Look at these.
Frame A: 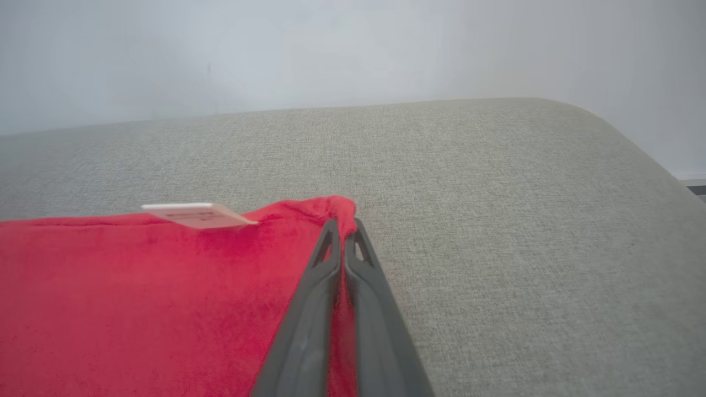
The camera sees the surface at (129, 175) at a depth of 7.9 in.
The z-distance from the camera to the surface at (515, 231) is 6.2 in.
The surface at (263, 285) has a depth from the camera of 5.1 in.
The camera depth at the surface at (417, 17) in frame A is 13.8 in.
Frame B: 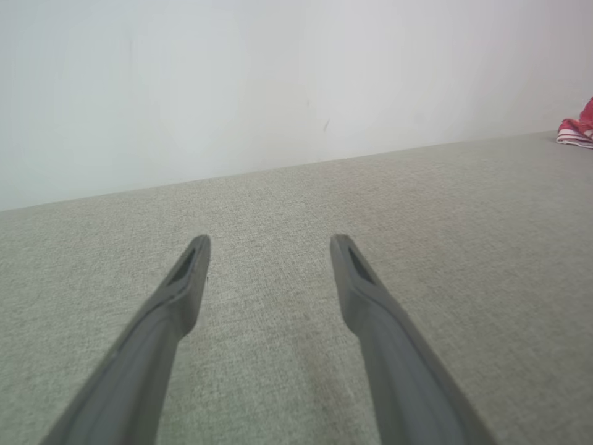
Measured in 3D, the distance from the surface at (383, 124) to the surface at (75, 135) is 19.0 in.
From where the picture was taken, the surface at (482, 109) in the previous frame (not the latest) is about 10.9 in away.
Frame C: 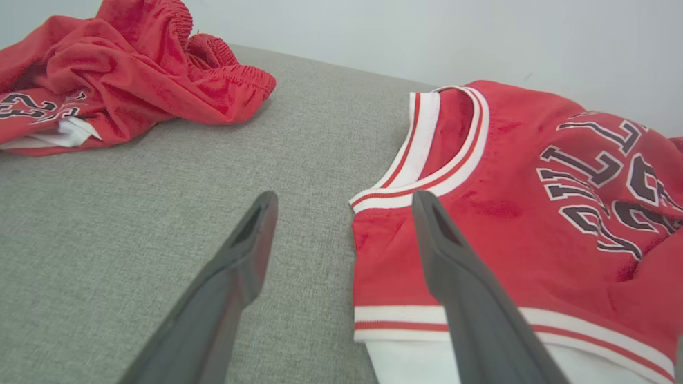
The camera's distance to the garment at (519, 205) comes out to 9.1 in.
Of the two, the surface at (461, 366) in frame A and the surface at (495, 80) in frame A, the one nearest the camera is the surface at (461, 366) in frame A.
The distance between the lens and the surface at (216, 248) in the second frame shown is 7.4 in.
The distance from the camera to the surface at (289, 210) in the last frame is 8.3 in.
